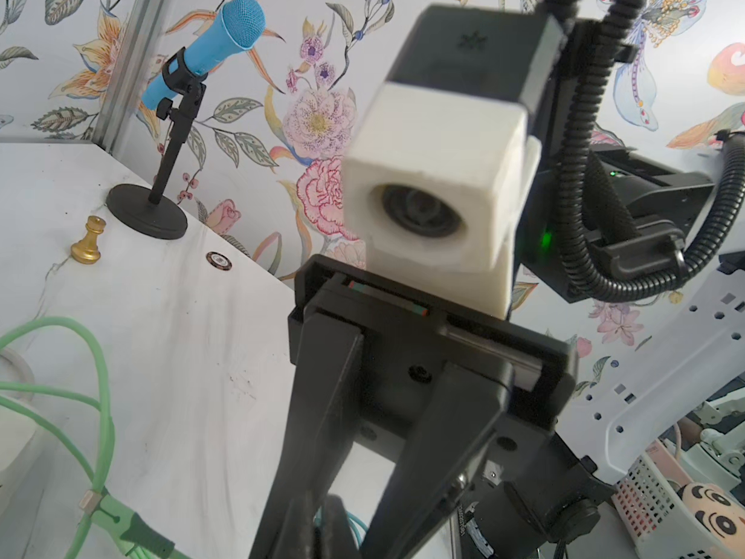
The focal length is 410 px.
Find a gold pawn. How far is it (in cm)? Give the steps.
Pixel: (85, 251)
Edge pixels: (83, 263), (91, 216)
Size in pixels = √((91 − 83)² + (263 − 216)²) = 48 px
True size ≈ 4.9 cm
Depth = focal length × true size ÷ size in pixels = 410 × 4.9 ÷ 48 = 41.9 cm
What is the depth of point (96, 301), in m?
0.405
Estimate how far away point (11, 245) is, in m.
0.397
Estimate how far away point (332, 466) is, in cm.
13.3
